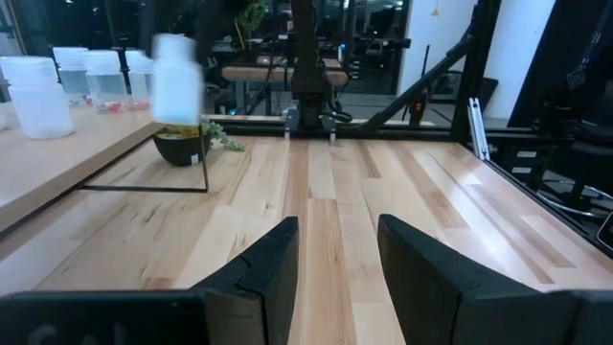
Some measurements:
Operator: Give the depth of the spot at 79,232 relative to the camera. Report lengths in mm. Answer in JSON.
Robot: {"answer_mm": 384}
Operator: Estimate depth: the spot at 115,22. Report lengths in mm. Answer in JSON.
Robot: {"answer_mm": 3664}
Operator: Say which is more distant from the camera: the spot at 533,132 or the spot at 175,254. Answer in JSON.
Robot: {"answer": "spot at 533,132"}
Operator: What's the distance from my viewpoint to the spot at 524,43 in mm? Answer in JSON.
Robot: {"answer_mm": 3349}
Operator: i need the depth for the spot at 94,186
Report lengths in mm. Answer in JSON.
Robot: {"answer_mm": 495}
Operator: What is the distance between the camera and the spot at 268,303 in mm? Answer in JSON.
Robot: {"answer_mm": 63}
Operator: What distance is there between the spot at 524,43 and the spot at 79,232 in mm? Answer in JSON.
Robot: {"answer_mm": 4247}
